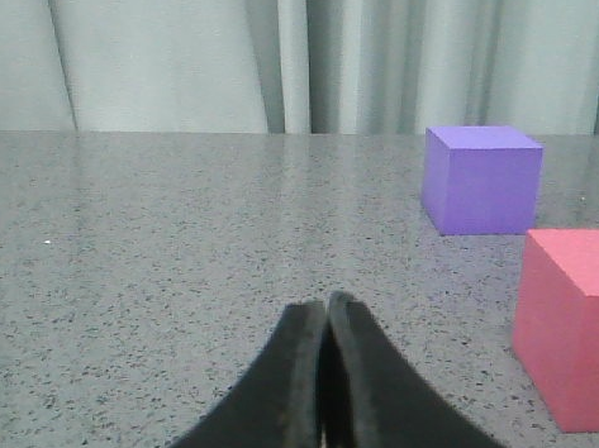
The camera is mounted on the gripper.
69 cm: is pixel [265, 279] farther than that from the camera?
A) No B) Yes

A)

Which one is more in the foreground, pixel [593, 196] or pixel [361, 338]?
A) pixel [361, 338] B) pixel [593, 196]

A)

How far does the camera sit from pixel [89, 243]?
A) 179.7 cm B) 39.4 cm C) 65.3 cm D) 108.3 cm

B)

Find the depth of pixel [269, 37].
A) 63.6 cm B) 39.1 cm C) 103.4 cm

A)

